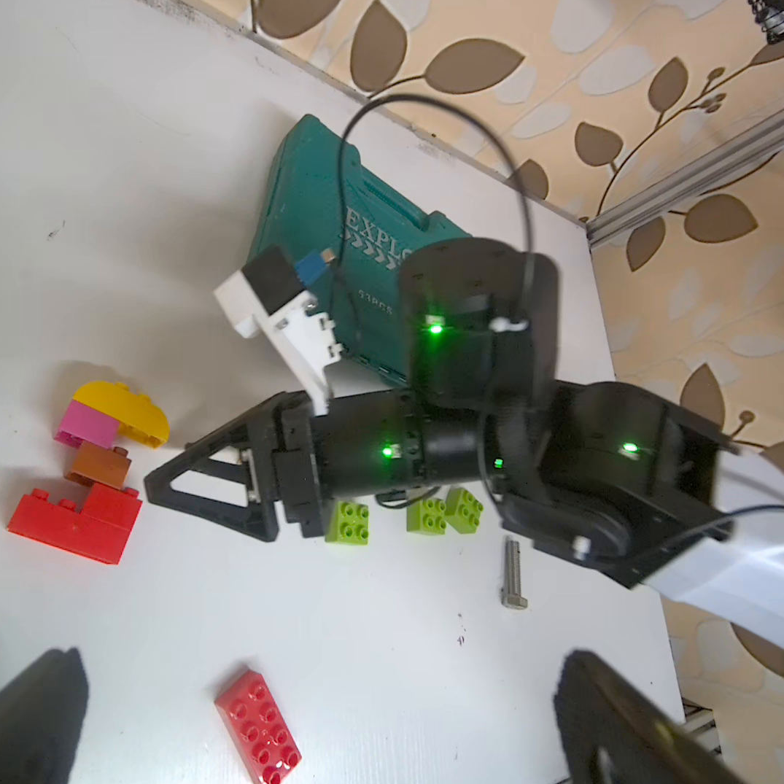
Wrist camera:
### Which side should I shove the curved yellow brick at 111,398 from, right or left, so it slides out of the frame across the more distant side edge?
left

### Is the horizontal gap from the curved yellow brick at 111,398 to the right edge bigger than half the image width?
yes

